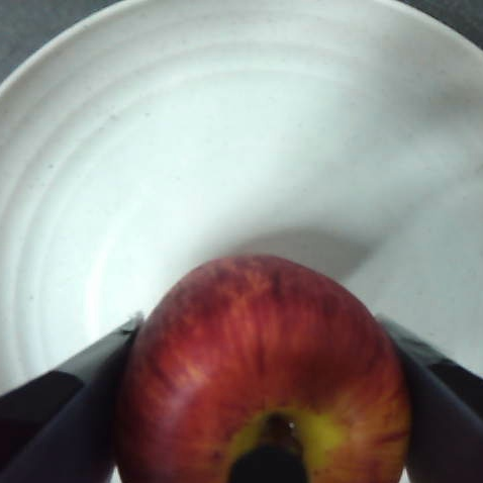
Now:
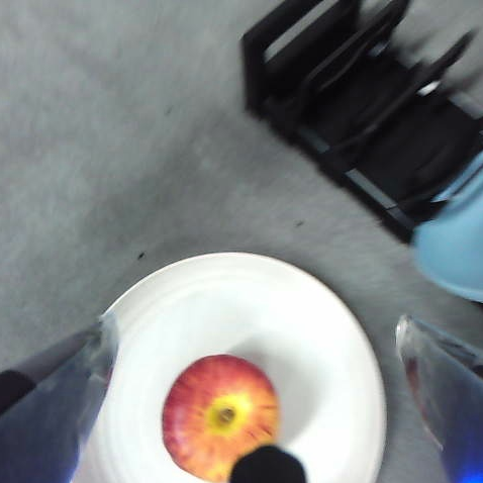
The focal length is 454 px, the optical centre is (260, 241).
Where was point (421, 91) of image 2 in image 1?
out of view
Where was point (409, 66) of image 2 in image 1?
out of view
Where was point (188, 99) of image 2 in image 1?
out of view
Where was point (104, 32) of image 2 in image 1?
out of view
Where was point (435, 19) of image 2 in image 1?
out of view
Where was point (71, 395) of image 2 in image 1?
on the gripper
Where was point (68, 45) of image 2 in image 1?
out of view
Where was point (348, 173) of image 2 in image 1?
out of view
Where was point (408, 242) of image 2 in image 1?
out of view
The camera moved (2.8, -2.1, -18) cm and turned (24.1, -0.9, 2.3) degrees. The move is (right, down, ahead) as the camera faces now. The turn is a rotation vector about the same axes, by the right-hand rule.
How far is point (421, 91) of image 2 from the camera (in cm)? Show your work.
In image 1: out of view, so can't triangulate
Depth ≈ 34.8 cm
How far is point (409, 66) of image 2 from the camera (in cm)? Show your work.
In image 1: out of view, so can't triangulate
Depth ≈ 35.6 cm
